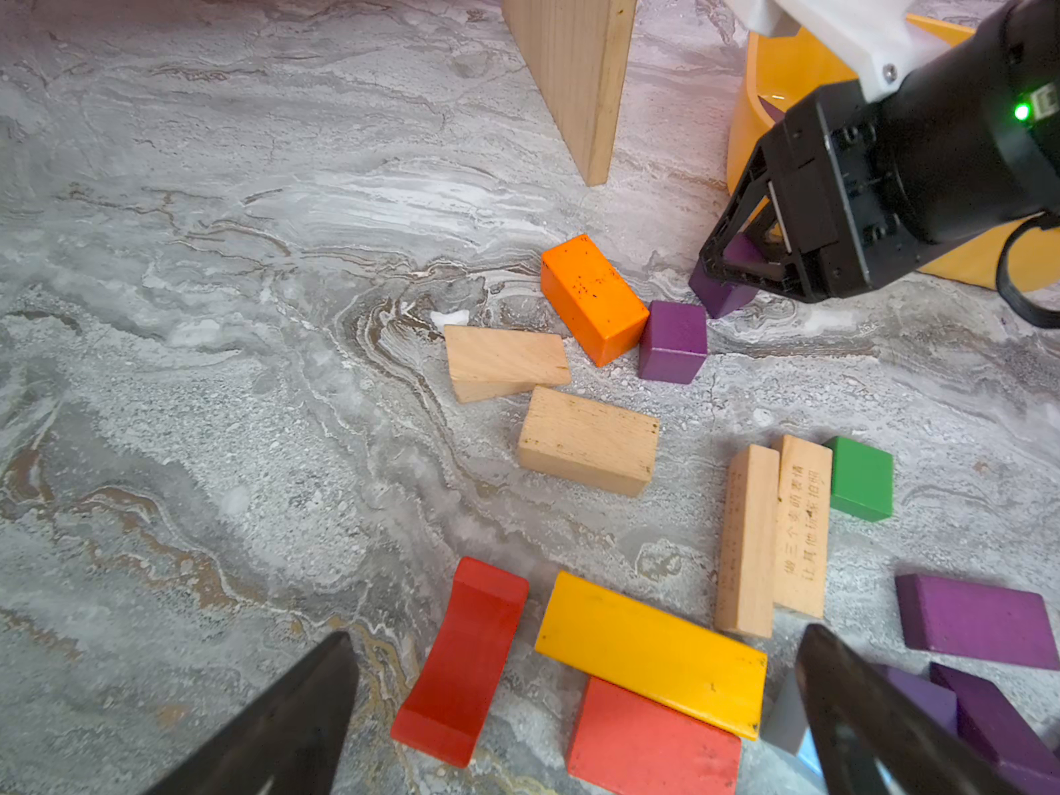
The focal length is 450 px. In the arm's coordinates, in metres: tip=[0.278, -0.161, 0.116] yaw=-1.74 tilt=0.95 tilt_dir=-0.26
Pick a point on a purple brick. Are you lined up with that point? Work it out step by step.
Purple brick: at (964, 619)
Spot straight below the gripper: (552, 643)
Error right in the image ≈ 0.181 m
Error up in the image ≈ 0.008 m
Image right, in the arm's axes = (cos(yaw), sin(yaw)) = (cos(-1.74), sin(-1.74)) = (-0.168, -0.986)
Image up, in the arm's axes = (-sin(yaw), cos(yaw)) = (0.986, -0.168)
Move = error right × image right + error up × image up = 0.181 × (-0.168, -0.986) + 0.008 × (0.986, -0.168) = (-0.023, -0.180) m
Target = tip + move = (0.278, -0.161) + (-0.023, -0.180) = (0.255, -0.341) m
Distance to move = √((-0.023)² + (-0.180)²) = 0.181 m
Lined up (within 0.02 m)? 0.181 ≥ 0.02, so no
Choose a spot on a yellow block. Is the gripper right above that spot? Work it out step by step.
Yellow block: at (621, 641)
Spot straight below the gripper: (552, 643)
Error right in the image ≈ 0.027 m
Error up in the image ≈ 0.001 m
Image right, in the arm's axes = (cos(yaw), sin(yaw)) = (cos(-1.74), sin(-1.74)) = (-0.168, -0.986)
Image up, in the arm's axes = (-sin(yaw), cos(yaw)) = (0.986, -0.168)
Move = error right × image right + error up × image up = 0.027 × (-0.168, -0.986) + 0.001 × (0.986, -0.168) = (-0.004, -0.027) m
Target = tip + move = (0.278, -0.161) + (-0.004, -0.027) = (0.274, -0.188) m
Distance to move = √((-0.004)² + (-0.027)²) = 0.027 m
Lined up (within 0.02 m)? 0.027 ≥ 0.02, so no
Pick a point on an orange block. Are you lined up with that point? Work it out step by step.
Orange block: at (595, 302)
Spot straight below the gripper: (552, 643)
Error right in the image ≈ 0.018 m
Error up in the image ≈ 0.145 m
Image right, in the arm's axes = (cos(yaw), sin(yaw)) = (cos(-1.74), sin(-1.74)) = (-0.168, -0.986)
Image up, in the arm's axes = (-sin(yaw), cos(yaw)) = (0.986, -0.168)
Move = error right × image right + error up × image up = 0.018 × (-0.168, -0.986) + 0.145 × (0.986, -0.168) = (0.140, -0.042) m
Target = tip + move = (0.278, -0.161) + (0.140, -0.042) = (0.418, -0.203) m
Distance to move = √(0.140² + (-0.042)²) = 0.146 m
Lined up (within 0.02 m)? 0.146 ≥ 0.02, so no
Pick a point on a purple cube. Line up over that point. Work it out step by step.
Purple cube: at (675, 338)
Spot straight below the gripper: (552, 643)
Error right in the image ≈ 0.058 m
Error up in the image ≈ 0.126 m
Image right, in the arm's axes = (cos(yaw), sin(yaw)) = (cos(-1.74), sin(-1.74)) = (-0.168, -0.986)
Image up, in the arm's axes = (-sin(yaw), cos(yaw)) = (0.986, -0.168)
Move = error right × image right + error up × image up = 0.058 × (-0.168, -0.986) + 0.126 × (0.986, -0.168) = (0.114, -0.078) m
Target = tip + move = (0.278, -0.161) + (0.114, -0.078) = (0.392, -0.239) m
Distance to move = √(0.114² + (-0.078)²) = 0.138 m
Lined up already (within 0.02 m)? 0.138 ≥ 0.02, so no
